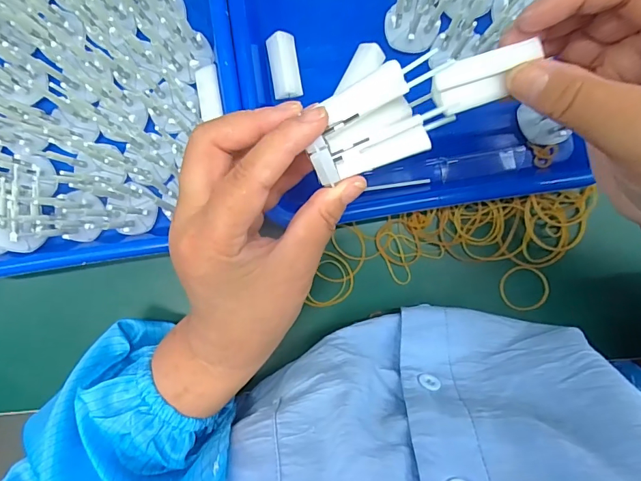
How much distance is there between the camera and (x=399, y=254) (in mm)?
325

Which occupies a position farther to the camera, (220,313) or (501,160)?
(501,160)

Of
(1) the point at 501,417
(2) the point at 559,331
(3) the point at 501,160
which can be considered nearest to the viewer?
(1) the point at 501,417

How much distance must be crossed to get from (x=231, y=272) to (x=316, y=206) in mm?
52

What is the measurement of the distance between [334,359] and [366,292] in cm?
7.9

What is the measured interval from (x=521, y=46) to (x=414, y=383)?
18.1cm

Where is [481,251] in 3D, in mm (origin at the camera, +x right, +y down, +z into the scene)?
(118, 8, 327)

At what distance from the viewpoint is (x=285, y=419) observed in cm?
21.9

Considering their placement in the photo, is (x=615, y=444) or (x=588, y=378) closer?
(x=615, y=444)

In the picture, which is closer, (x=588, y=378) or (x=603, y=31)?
(x=603, y=31)

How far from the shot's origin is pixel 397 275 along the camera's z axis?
1.068ft

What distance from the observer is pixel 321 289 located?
1.059 feet

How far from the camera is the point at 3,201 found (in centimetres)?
28.7

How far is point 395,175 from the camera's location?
0.32m

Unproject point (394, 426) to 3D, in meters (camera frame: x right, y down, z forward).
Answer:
(0.037, 0.094, 0.220)

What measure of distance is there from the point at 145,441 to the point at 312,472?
0.10m

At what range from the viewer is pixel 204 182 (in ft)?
0.64

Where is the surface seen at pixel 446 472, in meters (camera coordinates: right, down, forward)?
(0.056, 0.104, 0.197)

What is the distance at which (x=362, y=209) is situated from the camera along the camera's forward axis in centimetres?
32.7

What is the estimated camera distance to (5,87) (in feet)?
1.00

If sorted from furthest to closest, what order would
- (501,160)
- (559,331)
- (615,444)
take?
(501,160)
(559,331)
(615,444)

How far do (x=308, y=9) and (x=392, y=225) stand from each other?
178 millimetres

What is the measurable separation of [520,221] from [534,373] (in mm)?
119
